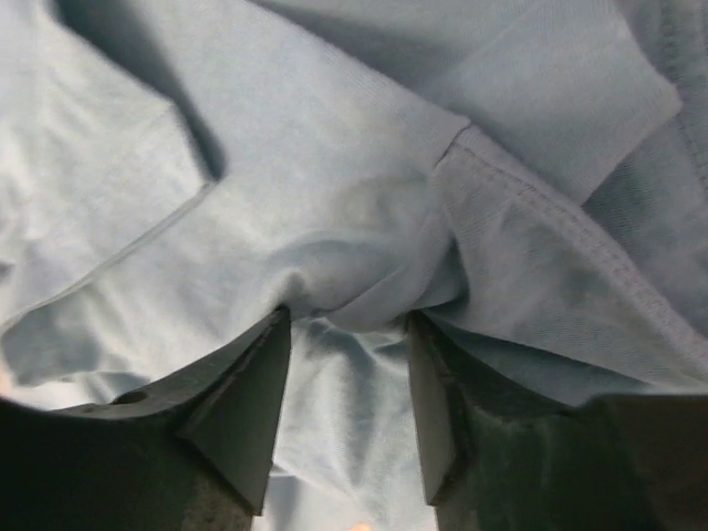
[INFO] sensor-to-shirt located at x=365, y=222 distance (cm): 12.6
[INFO] sensor-to-pixel x=342, y=121 distance (cm): 11.6
[INFO] sensor-to-pixel x=381, y=153 distance (cm): 11.4
[INFO] sensor-to-pixel x=492, y=135 distance (cm): 10.3
[INFO] sensor-to-pixel x=474, y=243 distance (cm): 11.0
[INFO] sensor-to-pixel x=685, y=266 distance (cm): 10.3
[INFO] 3D distance between pixel x=450, y=311 and pixel x=342, y=121 (cm): 6.1
[INFO] range to pixel x=450, y=311 (cm): 12.5
